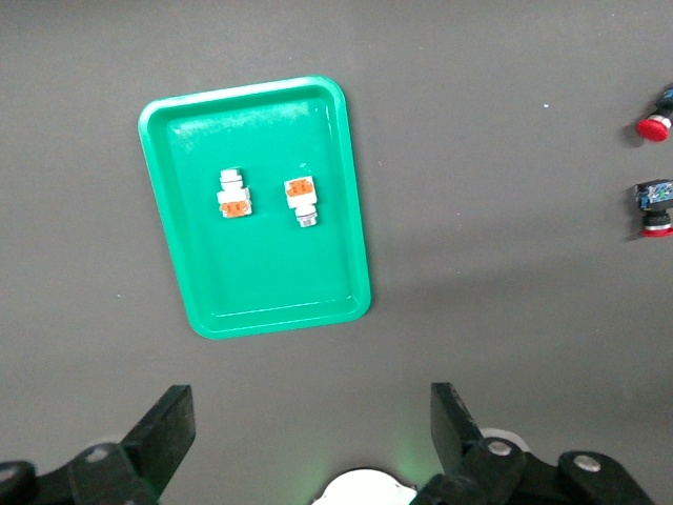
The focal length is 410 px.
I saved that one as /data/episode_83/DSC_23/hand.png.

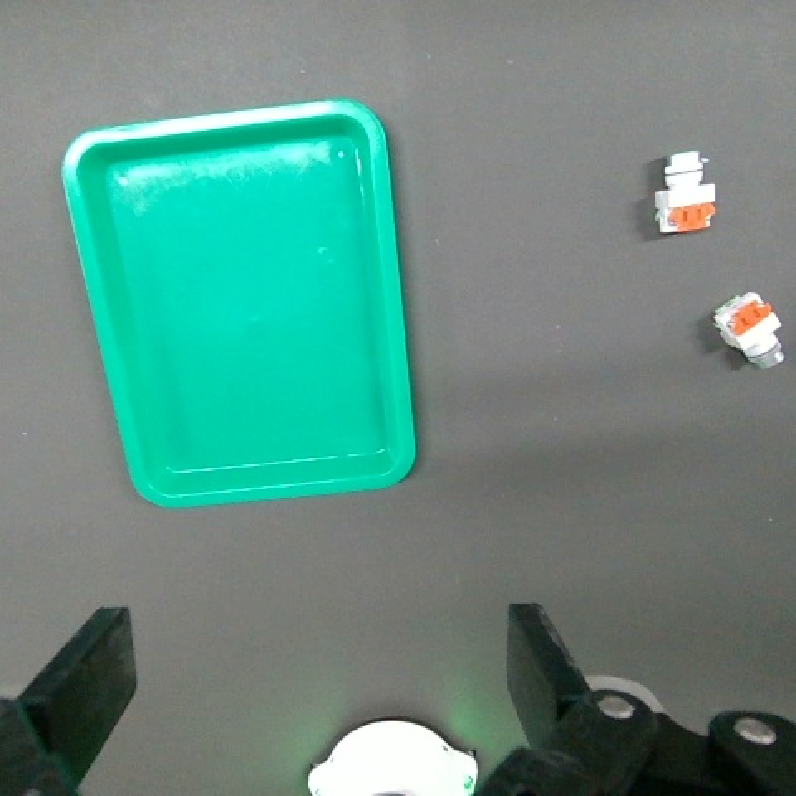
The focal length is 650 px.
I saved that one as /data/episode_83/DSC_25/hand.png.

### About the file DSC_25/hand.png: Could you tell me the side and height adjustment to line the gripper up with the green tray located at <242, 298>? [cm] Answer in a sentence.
You'd go 9.7 centimeters to the left and 12.1 centimeters up.

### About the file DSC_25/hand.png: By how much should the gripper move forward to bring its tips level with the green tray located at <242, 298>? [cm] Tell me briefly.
41.9 centimeters along the approach axis.

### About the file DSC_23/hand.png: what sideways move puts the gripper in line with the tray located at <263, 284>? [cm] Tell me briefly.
Something like 10.2 centimeters to the left.

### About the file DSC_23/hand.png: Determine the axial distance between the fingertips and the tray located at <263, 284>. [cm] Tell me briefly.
Close to 43.5 centimeters.

